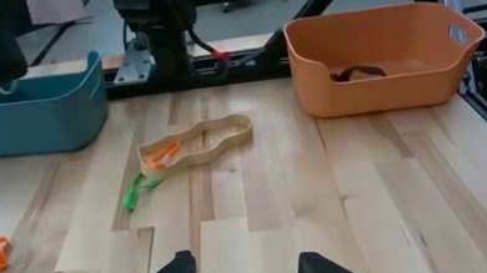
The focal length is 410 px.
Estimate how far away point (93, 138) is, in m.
0.51
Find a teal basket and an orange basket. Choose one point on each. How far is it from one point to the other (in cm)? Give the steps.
Teal basket: at (46, 119), depth ≈ 46.1 cm
Orange basket: at (378, 59), depth ≈ 55.7 cm
Gap across the image ≈ 43.2 cm
Depth gap = 55.7 - 46.1 = 9.6 cm
Total distance = √(gap across the image² + depth gap²) = √(43.2² + 9.6²) = 44.3 cm
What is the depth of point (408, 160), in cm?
40.8
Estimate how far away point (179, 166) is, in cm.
44.2
